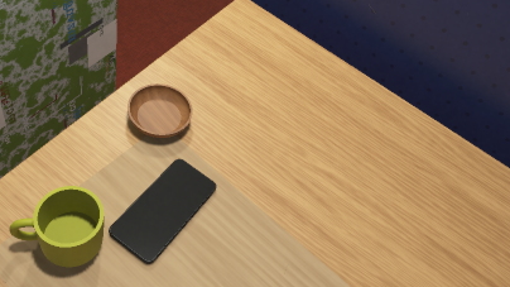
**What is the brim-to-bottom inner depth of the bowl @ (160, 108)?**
2 centimeters

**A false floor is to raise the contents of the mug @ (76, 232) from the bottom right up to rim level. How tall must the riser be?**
6 centimeters

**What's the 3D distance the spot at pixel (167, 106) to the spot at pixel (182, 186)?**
14 centimeters

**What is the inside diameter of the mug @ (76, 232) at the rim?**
7 centimeters

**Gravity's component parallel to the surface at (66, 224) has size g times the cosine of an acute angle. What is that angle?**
90°

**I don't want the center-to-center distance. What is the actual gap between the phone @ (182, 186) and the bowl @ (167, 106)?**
3 centimeters

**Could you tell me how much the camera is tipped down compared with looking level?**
53°

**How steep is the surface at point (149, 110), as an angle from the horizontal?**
0°

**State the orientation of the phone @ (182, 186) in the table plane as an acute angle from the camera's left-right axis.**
57°

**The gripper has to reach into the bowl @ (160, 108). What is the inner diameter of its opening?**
9 centimeters

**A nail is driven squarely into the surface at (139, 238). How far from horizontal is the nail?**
90°

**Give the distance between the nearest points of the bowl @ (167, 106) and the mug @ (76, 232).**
13 centimeters

